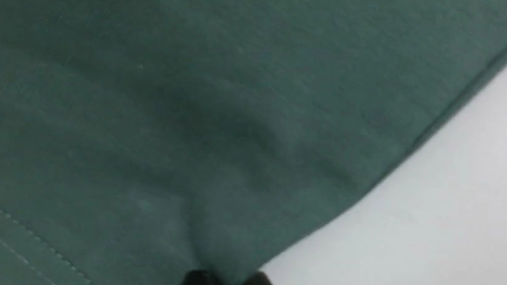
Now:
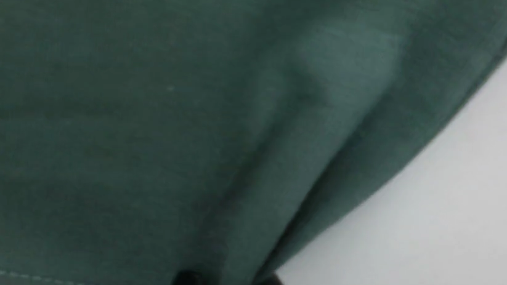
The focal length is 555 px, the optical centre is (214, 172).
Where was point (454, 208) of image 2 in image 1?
[359, 266]
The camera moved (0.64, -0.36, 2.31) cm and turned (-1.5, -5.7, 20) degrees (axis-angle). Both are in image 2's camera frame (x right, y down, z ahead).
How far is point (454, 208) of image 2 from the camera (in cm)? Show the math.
Same point in image 1: (359, 266)
Lens distortion: small
With the camera's turn undone = (359, 266) rotated by (1.5, 5.7, -20) degrees = (440, 188)
Shift in y = 188 − 208 = -20 px
Pixels from centre = 188 − 172 = 16 px
Depth = (focal length × move down − pixels from centre × move ahead) / shift = (555 × (-0.36) − 16 × 2.31) / (-20) = (-199.8 − 36.96) / (-20) = -236.76 / (-20) = 11.8 cm
